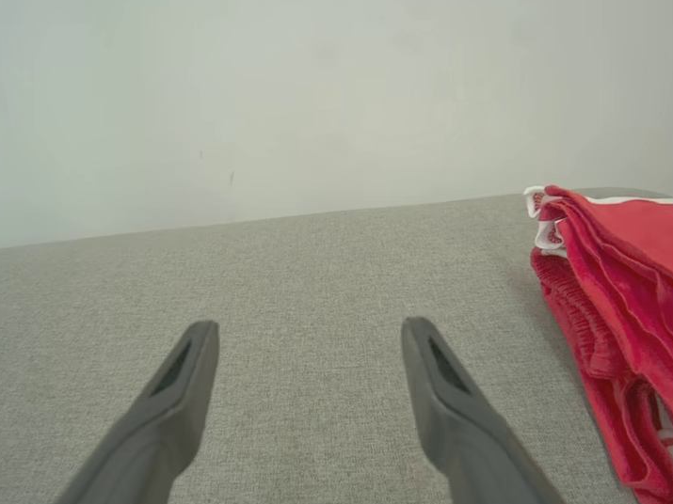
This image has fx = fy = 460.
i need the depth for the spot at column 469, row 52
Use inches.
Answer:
That's 22.4 in.
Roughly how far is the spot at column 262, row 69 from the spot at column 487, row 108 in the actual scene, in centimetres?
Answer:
Approximately 27.7 cm.
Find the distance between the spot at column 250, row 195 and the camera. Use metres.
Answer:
Depth: 0.640 m.
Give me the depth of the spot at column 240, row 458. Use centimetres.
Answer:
20.5 cm, roughly.
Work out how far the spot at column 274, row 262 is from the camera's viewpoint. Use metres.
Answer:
Depth: 0.367 m.
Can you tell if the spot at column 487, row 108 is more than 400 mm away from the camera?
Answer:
Yes.
